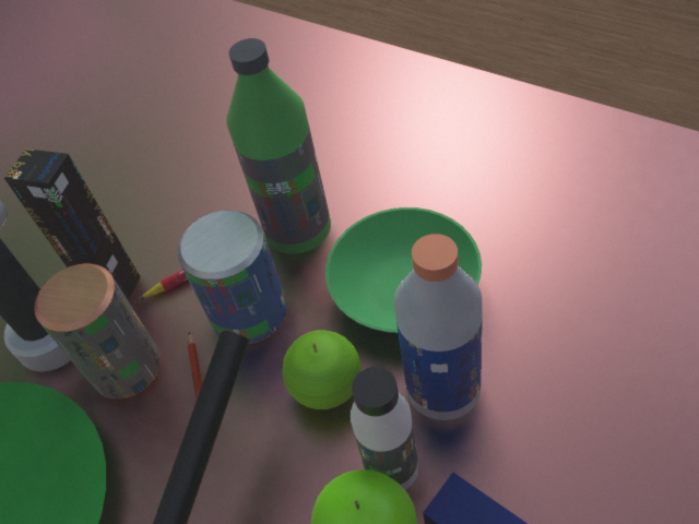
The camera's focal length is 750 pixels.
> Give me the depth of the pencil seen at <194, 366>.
67.5 cm
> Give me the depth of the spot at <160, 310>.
72.8 cm
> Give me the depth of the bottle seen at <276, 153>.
64.1 cm
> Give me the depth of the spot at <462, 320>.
51.7 cm
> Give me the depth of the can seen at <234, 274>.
60.7 cm
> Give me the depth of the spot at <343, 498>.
52.1 cm
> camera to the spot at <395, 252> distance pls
72.7 cm
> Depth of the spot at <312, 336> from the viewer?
61.8 cm
